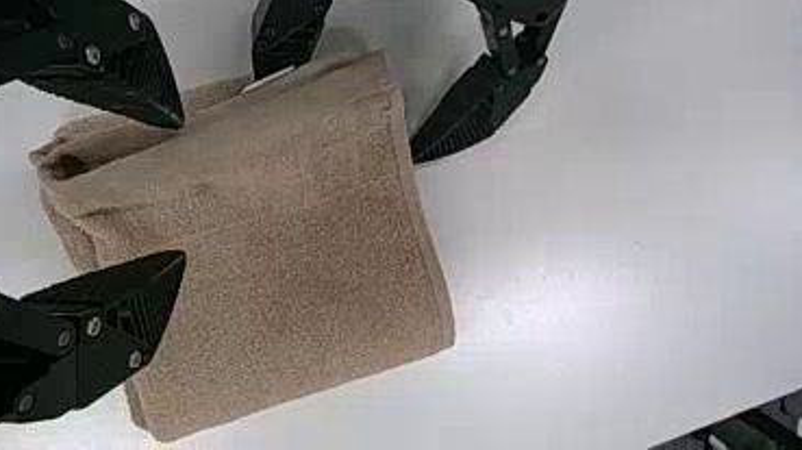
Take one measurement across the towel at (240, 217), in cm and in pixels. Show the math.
Physical size ≈ 16.7 cm
Endpoints: (210, 104), (290, 398)
Size in the image = √((290 − 210)² + (398 − 104)²) = 305 px
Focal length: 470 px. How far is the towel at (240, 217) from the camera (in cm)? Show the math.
Distance from the camera = focal length × physical size ÷ size in the image = 470 × 16.7 ÷ 305 = 25.7 cm
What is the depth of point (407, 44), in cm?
29.6
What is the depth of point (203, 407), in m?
0.253
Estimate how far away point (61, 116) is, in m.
0.260
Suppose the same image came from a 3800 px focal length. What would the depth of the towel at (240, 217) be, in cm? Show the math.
Distance from the camera = focal length × physical size ÷ size in the image = 3800 × 16.7 ÷ 305 = 208.1 cm
